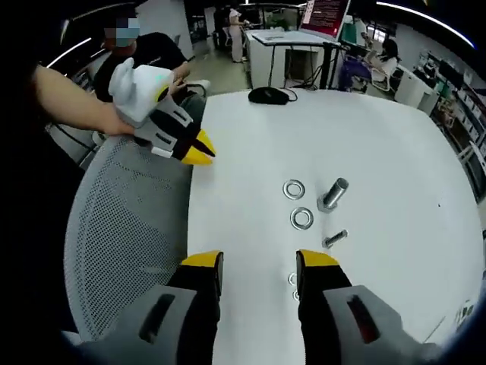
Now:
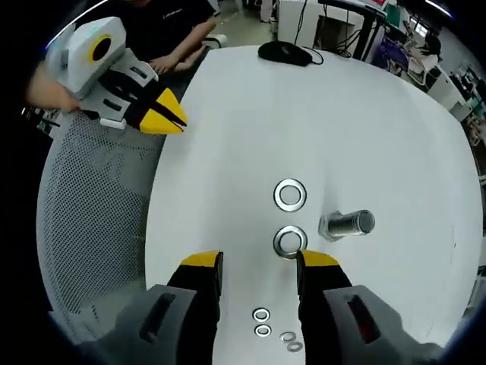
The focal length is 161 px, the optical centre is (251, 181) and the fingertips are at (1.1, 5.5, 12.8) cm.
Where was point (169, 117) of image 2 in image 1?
[203, 150]
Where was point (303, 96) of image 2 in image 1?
[288, 127]
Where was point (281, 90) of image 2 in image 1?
[271, 125]
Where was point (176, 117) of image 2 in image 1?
[209, 150]
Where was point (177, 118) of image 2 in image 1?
[209, 151]
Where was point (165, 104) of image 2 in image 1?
[203, 141]
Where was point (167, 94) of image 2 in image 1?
[202, 134]
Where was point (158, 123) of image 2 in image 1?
[196, 155]
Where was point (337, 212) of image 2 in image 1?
[328, 194]
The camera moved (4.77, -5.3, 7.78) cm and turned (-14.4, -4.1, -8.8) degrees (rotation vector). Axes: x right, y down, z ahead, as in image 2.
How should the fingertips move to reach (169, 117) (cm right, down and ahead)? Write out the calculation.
Same point in image 1: (203, 150)
Lens distortion: too large to triangulate
Depth by eye: about 14.6 cm
Right of the camera: about -8.8 cm
Down from the camera: about -6.9 cm
Offset = (right, down, depth) - fingertips = (-8.8, -6.9, 14.6) - (1.1, 5.5, 12.8) = (-9.9, -12.4, 1.8) cm
Between the fingers? no
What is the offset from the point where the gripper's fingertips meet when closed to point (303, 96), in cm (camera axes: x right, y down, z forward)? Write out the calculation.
Same point in image 1: (288, 127)
Lens distortion: too large to triangulate
Depth by eye: about 21.8 cm
Right of the camera: about 8.1 cm
Down from the camera: about -13.3 cm
Offset = (right, down, depth) - fingertips = (8.1, -13.3, 21.8) - (1.1, 5.5, 12.8) = (7.0, -18.8, 9.0) cm
Between the fingers? no
